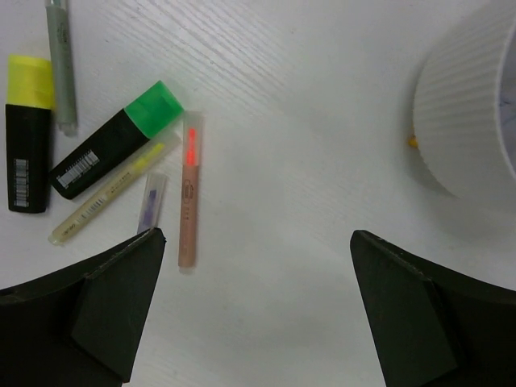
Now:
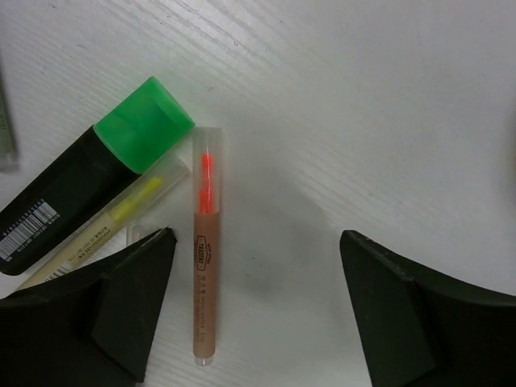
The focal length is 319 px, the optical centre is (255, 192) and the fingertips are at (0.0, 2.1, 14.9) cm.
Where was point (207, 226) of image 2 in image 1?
[191, 173]
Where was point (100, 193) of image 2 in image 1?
[126, 148]
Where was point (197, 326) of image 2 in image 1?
[182, 243]
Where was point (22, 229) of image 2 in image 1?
[77, 168]
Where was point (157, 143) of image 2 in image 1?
[161, 119]
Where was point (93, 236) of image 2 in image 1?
[120, 178]
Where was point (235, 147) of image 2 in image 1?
[210, 125]
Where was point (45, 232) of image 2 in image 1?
[90, 171]
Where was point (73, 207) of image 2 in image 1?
[109, 156]
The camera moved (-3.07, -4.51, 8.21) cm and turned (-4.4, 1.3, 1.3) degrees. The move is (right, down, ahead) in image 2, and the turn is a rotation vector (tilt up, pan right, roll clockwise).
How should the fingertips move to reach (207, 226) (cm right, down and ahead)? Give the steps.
Match in image 1: (191, 173)
Lens distortion: small
Corrected for the turn = (191, 173) rotated by (4.4, -1.3, -1.3) degrees = (182, 150)
Parallax in y = 150 - 226 = -76 px
Pixels from centre = 150 - 192 = -42 px
Depth = (focal length * move down - pixels from centre * move ahead) / parallax = (319 * (-4.51) - (-42) * 8.21) / (-76) = (-1438.69 - (-344.82)) / (-76) = -1093.87 / (-76) = 14.4 cm
Right of the camera = (x - centre x) * depth / focal length = (207 - 255) * 14.4 / 319 = -2.2 cm
Down from the camera = (y - centre y) * depth / focal length = (226 - 192) * 14.4 / 319 = 1.5 cm
Offset = (right, down, depth) - fingertips = (-2.2, 1.5, 14.4) - (0.0, 2.1, 14.9) = (-2.2, -0.6, -0.5) cm
Between the fingers? maybe
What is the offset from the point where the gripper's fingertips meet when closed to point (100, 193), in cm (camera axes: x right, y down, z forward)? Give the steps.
Match in image 1: (126, 148)
Lens distortion: small
Corrected for the turn = (126, 148) rotated by (4.4, -1.3, -1.3) degrees = (114, 125)
Parallax in y = 125 - 193 = -68 px
Pixels from centre = 125 - 192 = -67 px
Depth = (focal length * move down - pixels from centre * move ahead) / parallax = (319 * (-4.51) - (-67) * 8.21) / (-68) = (-1438.69 - (-550.07)) / (-68) = -888.62 / (-68) = 13.1 cm
Right of the camera = (x - centre x) * depth / focal length = (100 - 255) * 13.1 / 319 = -6.4 cm
Down from the camera = (y - centre y) * depth / focal length = (193 - 192) * 13.1 / 319 = 0.0 cm
Offset = (right, down, depth) - fingertips = (-6.4, 0.0, 13.1) - (0.0, 2.1, 14.9) = (-6.4, -2.1, -1.8) cm
Between the fingers? no
